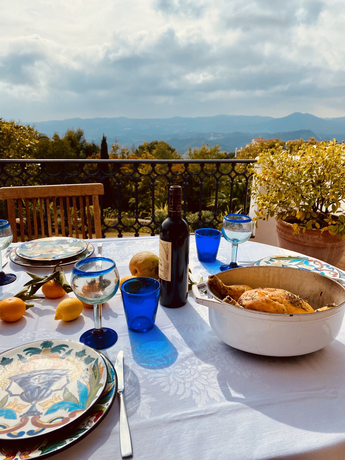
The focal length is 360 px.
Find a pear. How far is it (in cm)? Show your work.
Location: (144, 265)
Edge pixels: (129, 262), (158, 267)
Apparent span = √((158 - 129)² + (267 - 262)²) = 29 px
True span ≈ 7.9 cm
Depth = focal length · true span / apparent span = 360 · 7.9 / 29 = 98.1 cm
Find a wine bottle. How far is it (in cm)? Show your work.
Location: (173, 254)
Edge pixels: (173, 307), (174, 185)
Apparent span = √((174 - 173)² + (307 - 185)²) = 122 px
True span ≈ 29.3 cm
Depth = focal length · true span / apparent span = 360 · 29.3 / 122 = 86.5 cm
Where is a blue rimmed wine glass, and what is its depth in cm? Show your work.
Location: (96, 294)
Edge pixels: (93, 257), (99, 349)
Apparent span = √((99 - 93)² + (349 - 257)²) = 92 px
True span ≈ 18.8 cm
Depth = focal length · true span / apparent span = 360 · 18.8 / 92 = 73.6 cm
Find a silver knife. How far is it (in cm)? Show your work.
Location: (122, 410)
Edge pixels: (118, 352), (126, 456)
Apparent span = √((126 - 118)² + (456 - 352)²) = 104 px
True span ≈ 16.9 cm
Depth = focal length · true span / apparent span = 360 · 16.9 / 104 = 58.5 cm
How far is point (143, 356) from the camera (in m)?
0.74
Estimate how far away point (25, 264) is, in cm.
111.5
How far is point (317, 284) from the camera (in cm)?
81.4
